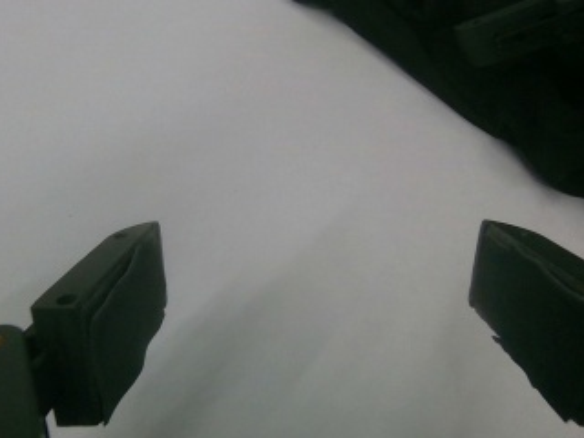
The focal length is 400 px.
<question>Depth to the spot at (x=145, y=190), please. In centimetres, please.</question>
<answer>Close to 15.5 centimetres.</answer>
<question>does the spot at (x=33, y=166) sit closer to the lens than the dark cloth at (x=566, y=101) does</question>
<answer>Yes</answer>
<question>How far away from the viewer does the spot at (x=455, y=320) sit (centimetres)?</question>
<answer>The depth is 14.7 centimetres.</answer>
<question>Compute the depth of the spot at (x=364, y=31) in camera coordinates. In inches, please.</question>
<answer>9.6 inches, roughly.</answer>
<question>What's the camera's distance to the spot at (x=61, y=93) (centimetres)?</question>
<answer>The spot at (x=61, y=93) sits about 17.6 centimetres away.</answer>
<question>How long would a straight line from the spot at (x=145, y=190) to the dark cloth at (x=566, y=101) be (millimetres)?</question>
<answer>Straight line: 196 millimetres.</answer>
